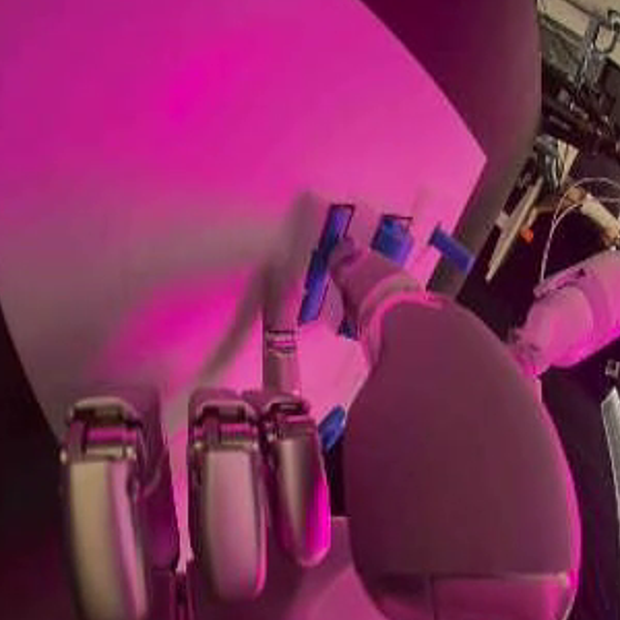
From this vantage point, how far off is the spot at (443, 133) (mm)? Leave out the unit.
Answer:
180
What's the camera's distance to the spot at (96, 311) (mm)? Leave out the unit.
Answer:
74
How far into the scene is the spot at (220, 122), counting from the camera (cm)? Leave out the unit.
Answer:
7.8
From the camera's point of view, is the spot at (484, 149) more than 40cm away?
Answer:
No.
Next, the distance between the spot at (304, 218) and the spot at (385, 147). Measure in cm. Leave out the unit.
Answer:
6.0
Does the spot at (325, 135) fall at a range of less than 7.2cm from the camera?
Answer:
No.
